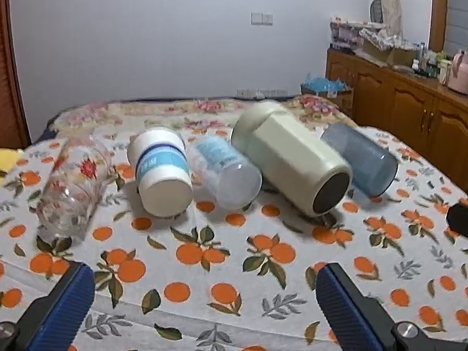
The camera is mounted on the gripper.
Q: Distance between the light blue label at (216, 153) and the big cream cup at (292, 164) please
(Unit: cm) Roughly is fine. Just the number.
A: 8
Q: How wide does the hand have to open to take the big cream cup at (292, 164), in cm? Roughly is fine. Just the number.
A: 8
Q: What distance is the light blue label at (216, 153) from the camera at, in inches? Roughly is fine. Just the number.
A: 13
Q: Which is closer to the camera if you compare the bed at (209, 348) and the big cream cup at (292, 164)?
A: bed
